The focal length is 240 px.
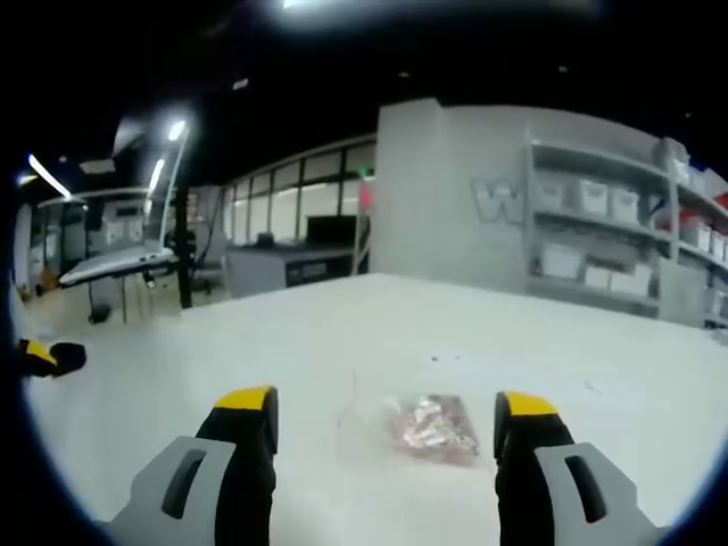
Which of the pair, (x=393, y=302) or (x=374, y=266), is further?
(x=374, y=266)

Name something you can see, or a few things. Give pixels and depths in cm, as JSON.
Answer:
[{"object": "bag", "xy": [430, 424], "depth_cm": 16.7}]

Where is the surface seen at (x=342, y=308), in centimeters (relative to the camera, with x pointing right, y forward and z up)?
(-8.5, 55.6, -6.1)

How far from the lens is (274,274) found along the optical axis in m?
2.147

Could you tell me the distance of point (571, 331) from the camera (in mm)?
421

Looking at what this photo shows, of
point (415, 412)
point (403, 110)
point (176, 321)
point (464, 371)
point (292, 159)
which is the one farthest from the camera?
point (292, 159)

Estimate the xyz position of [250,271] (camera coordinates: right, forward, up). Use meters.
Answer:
(-1.373, 2.315, 0.120)

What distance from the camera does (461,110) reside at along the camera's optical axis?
241.8cm

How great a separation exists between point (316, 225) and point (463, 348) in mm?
3573

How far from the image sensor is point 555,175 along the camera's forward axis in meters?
1.920

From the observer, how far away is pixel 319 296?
2.149 ft

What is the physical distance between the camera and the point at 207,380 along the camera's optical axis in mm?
213

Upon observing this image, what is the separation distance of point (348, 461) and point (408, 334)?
0.929 feet

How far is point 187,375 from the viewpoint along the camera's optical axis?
20.9 centimetres

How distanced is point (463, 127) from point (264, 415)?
10.885 ft

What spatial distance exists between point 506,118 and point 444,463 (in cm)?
336.6

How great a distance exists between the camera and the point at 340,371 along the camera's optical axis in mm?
286

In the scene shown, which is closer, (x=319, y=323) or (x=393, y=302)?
(x=319, y=323)
